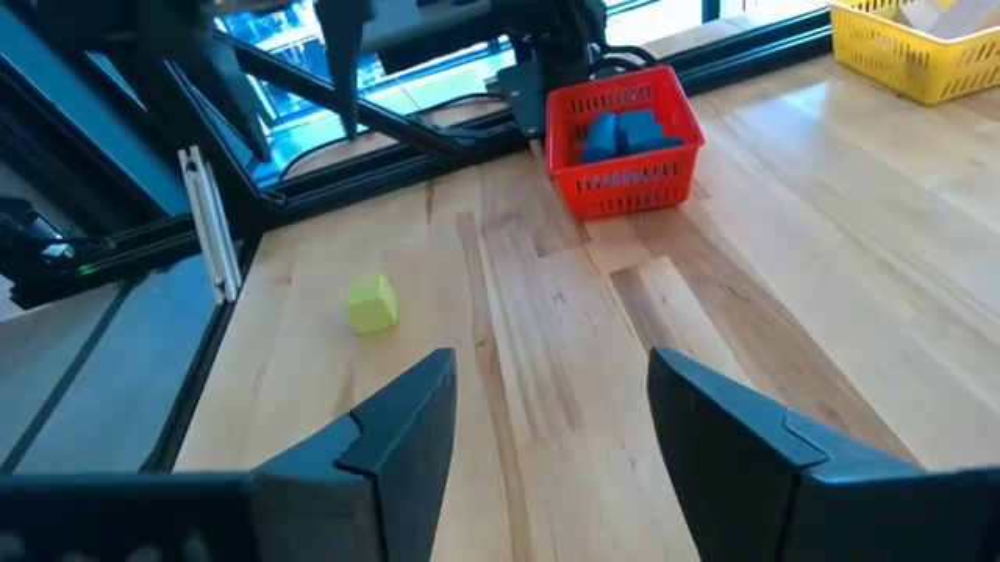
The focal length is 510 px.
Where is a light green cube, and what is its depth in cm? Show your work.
Position in the image: (369, 294)
Edge pixels: (372, 277), (372, 331)
Size in the image = 331 − 277 = 54 px
True size ≈ 4.0 cm
Distance from the camera = focal length × true size ÷ size in the image = 510 × 4.0 ÷ 54 = 37.8 cm
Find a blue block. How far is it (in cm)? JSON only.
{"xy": [602, 133], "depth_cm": 44.5}
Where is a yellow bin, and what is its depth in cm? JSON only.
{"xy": [935, 69], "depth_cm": 38.7}
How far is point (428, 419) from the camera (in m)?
0.081
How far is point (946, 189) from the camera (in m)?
0.338
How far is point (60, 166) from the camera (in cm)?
201.8
